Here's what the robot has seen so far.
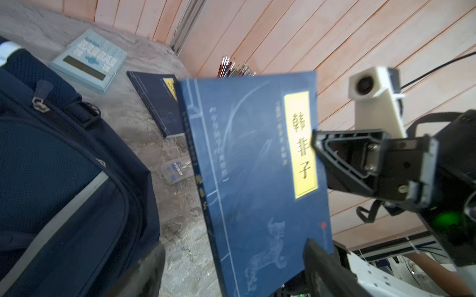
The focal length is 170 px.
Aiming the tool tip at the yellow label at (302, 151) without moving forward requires three inches to the right and one inch up.
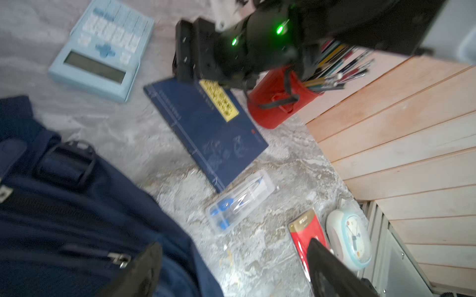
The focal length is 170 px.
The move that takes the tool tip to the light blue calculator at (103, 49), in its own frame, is seven inches to the left, four inches up and eight inches forward.
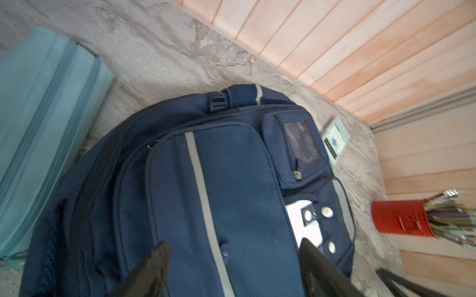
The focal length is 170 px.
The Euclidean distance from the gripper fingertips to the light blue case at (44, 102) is nine inches.
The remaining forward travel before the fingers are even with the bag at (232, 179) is four inches.
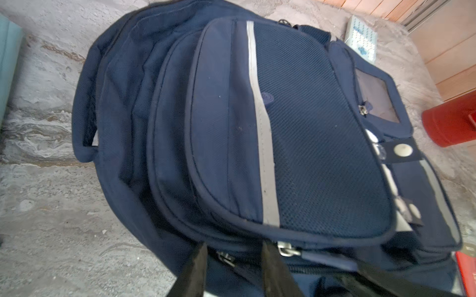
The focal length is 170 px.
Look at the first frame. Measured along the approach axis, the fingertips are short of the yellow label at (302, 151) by three inches.
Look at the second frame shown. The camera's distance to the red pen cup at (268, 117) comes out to thirteen inches.
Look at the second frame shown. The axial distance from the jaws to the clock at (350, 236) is six inches.
